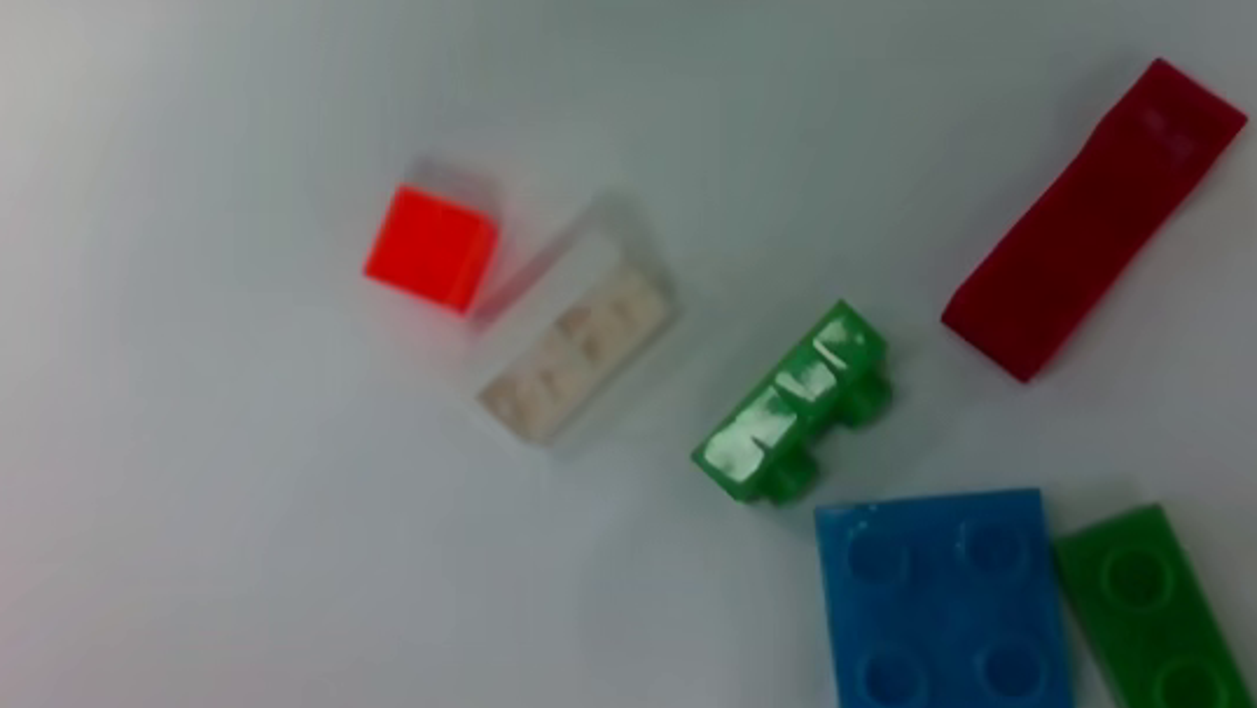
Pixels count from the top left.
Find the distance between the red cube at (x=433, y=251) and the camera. 22 centimetres
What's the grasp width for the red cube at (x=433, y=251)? 2 centimetres
